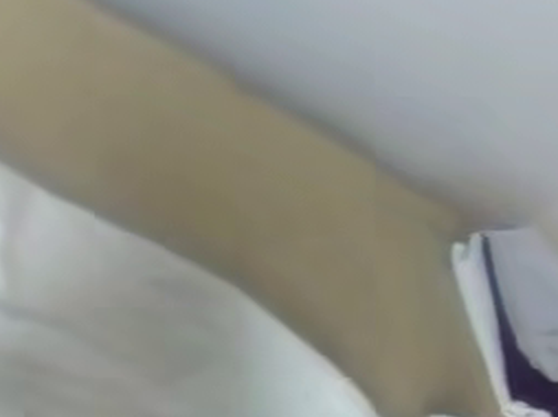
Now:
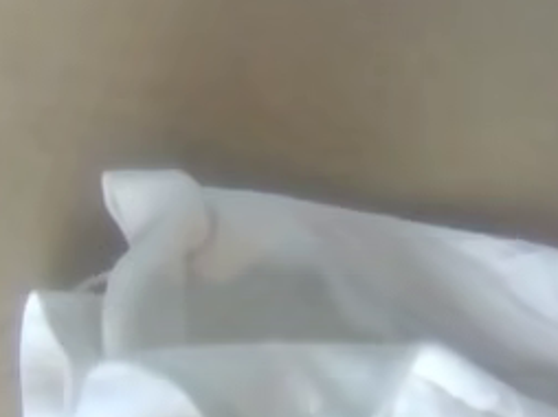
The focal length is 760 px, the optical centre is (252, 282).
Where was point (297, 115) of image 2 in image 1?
out of view
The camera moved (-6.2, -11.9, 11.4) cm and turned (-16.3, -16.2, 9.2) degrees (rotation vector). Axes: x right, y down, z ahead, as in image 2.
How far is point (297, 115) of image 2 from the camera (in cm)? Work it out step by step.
Match in image 1: out of view, so can't triangulate
Estimated depth ≈ 24.8 cm
